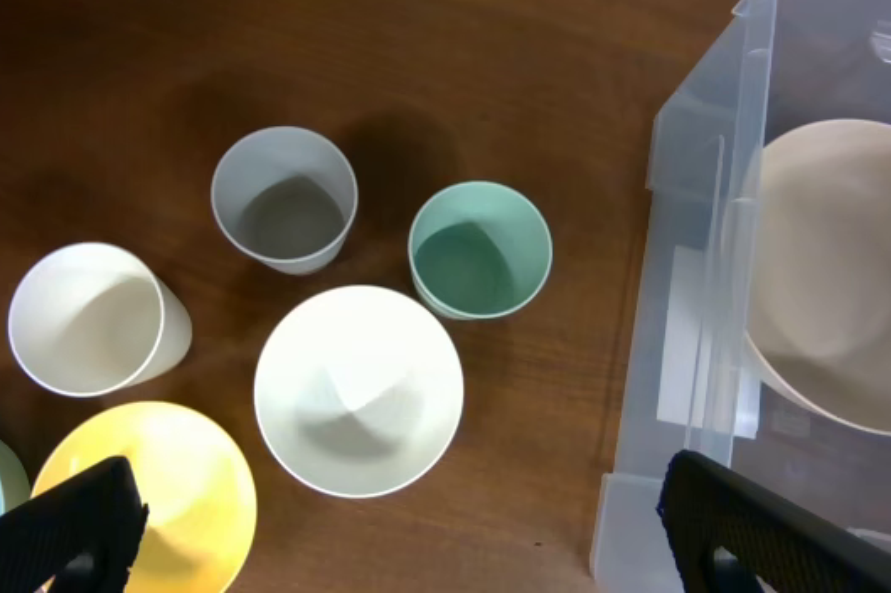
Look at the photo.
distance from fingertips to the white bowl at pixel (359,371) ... 10.5 in
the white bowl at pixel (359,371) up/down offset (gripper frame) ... 5.2 in down
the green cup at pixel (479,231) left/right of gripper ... right
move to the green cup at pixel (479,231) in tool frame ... 1.9 in to the right; 2.0 in down; 10.7 in forward
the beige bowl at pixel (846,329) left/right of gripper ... right
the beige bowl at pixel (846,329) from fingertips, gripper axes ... 12.4 in to the right; 4.9 in down; 10.5 in forward
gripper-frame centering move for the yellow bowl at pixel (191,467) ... 5.3 in to the left; 6.9 in down
